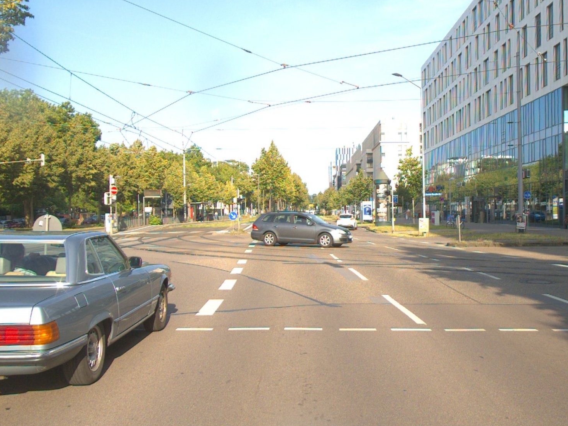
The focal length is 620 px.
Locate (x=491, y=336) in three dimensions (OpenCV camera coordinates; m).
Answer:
(2.53, 1.44, 7.46)

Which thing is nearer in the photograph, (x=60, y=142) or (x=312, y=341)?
(x=312, y=341)

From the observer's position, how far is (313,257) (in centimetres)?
2022

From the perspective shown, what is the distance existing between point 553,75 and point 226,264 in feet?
135

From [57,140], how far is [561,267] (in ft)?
225

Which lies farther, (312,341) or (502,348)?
(312,341)

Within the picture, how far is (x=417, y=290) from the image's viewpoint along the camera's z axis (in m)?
11.8

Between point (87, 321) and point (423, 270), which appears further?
point (423, 270)

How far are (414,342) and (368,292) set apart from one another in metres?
4.36

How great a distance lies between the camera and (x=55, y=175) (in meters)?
66.1

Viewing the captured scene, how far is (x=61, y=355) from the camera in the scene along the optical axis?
477 centimetres

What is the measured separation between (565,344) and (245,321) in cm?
411

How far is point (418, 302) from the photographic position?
33.4 ft

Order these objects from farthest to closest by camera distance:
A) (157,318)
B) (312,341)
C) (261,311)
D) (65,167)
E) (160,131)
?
1. (65,167)
2. (160,131)
3. (261,311)
4. (157,318)
5. (312,341)

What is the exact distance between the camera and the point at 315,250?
23769mm

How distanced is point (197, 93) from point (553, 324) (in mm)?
17572

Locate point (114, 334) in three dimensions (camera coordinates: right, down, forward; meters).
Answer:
(-1.59, 1.09, 6.02)

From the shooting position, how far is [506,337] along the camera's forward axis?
7.42 meters

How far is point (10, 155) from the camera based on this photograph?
55143 millimetres

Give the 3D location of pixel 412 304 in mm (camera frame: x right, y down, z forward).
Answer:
(2083, 1421, 10004)

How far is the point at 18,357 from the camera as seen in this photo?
14.5 ft

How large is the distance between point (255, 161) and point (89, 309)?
5998 cm

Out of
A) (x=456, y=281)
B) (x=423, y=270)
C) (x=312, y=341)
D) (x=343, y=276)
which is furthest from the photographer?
(x=423, y=270)
